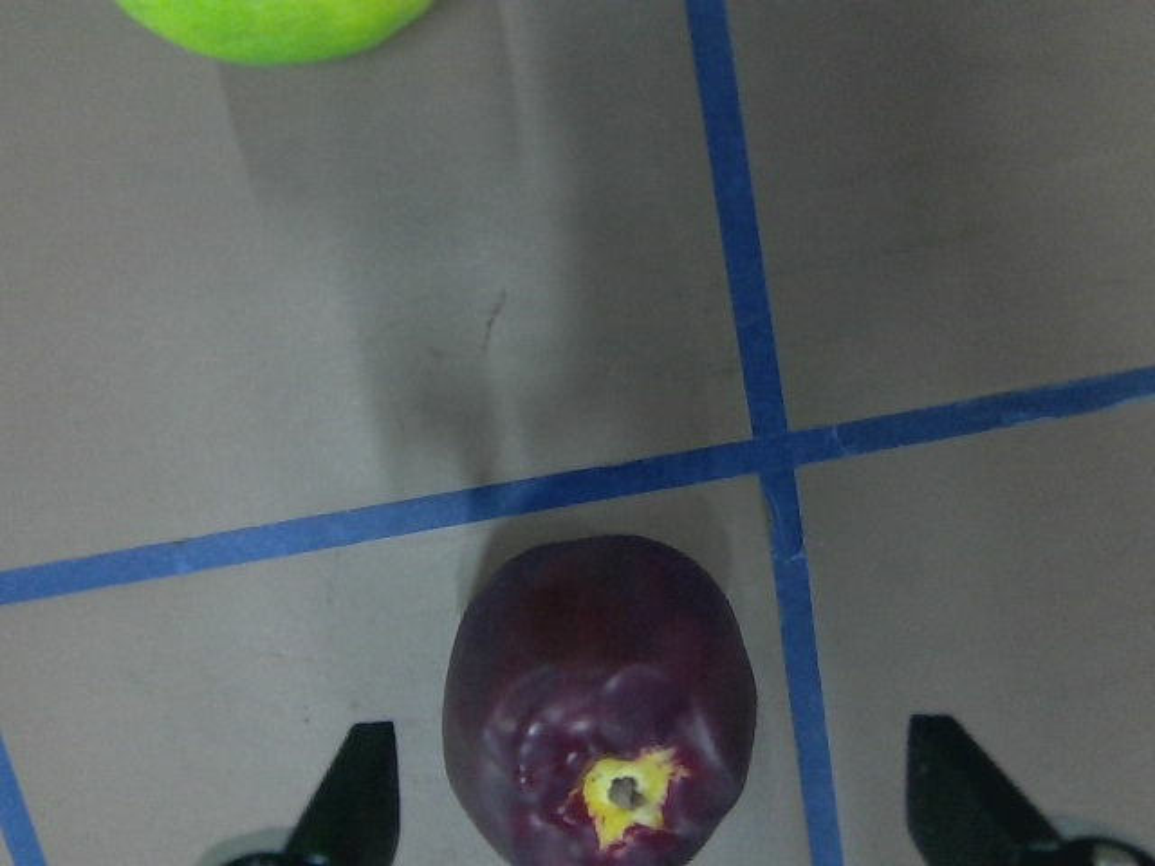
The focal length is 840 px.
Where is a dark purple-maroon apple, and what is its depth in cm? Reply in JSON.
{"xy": [600, 717], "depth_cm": 16.8}
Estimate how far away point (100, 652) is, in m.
0.240
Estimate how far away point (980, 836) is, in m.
0.118
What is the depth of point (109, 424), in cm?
22.7
